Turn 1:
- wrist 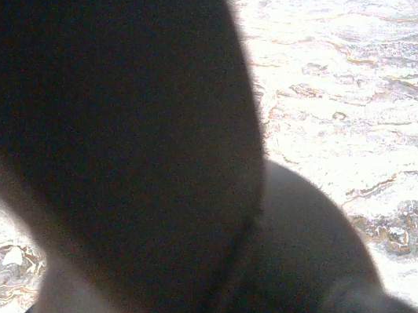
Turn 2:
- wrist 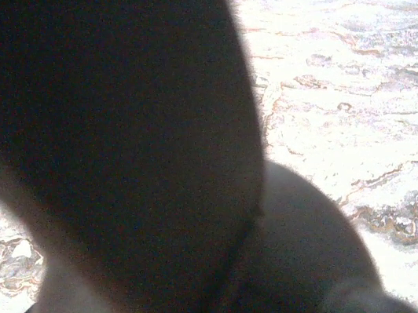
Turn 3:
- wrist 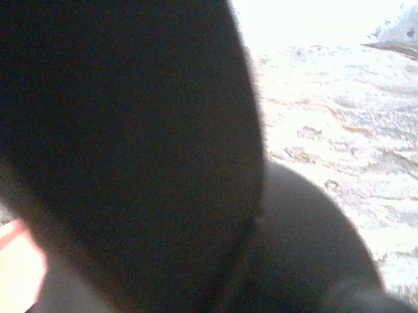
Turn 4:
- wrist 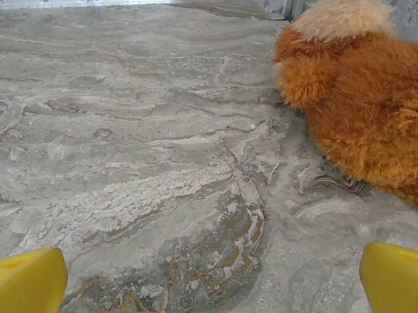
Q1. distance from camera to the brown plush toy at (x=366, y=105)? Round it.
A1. 0.18 m

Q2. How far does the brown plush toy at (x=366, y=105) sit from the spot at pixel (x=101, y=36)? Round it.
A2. 0.30 m

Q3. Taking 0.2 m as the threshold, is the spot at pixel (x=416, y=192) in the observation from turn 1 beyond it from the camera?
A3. Yes

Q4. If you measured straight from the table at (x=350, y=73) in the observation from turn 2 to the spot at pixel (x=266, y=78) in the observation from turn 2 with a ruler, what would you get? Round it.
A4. 0.10 m

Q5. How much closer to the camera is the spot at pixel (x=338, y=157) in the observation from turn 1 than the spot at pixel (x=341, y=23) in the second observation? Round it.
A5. 0.08 m

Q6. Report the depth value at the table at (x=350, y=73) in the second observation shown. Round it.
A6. 0.36 m

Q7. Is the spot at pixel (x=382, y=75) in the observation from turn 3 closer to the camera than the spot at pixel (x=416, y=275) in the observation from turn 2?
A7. No

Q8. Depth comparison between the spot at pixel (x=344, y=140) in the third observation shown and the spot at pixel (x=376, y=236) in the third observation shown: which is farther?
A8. The spot at pixel (x=344, y=140) in the third observation shown

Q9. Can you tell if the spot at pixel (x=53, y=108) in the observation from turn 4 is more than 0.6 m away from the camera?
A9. No

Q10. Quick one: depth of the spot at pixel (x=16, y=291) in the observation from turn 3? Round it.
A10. 0.30 m

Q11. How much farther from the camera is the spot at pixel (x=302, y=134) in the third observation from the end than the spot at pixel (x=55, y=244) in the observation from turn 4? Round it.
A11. 0.15 m

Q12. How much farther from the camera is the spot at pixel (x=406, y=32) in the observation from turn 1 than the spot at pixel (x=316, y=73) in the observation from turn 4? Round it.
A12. 0.18 m

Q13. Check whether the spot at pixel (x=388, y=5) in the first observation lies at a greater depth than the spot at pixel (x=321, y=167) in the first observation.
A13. Yes

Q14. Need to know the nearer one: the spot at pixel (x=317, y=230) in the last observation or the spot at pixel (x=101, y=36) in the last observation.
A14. The spot at pixel (x=317, y=230) in the last observation

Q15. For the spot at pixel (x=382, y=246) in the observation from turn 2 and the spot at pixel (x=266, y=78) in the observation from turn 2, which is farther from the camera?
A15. The spot at pixel (x=266, y=78) in the observation from turn 2

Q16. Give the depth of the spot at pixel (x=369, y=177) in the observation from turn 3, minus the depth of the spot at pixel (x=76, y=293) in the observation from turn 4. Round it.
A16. 0.18 m

